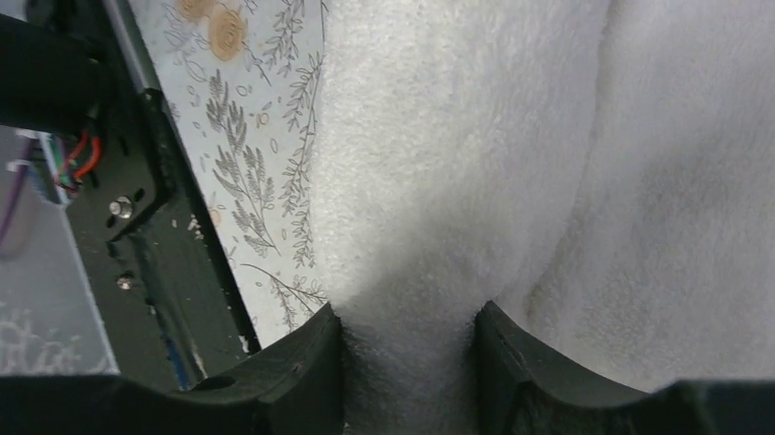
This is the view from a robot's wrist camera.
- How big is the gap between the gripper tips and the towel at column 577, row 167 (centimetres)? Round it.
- approximately 7 cm
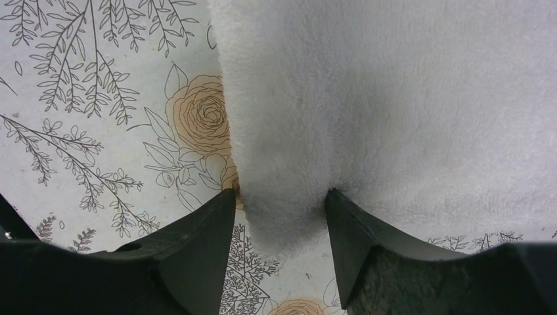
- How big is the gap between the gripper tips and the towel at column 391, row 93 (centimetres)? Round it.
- approximately 7 cm
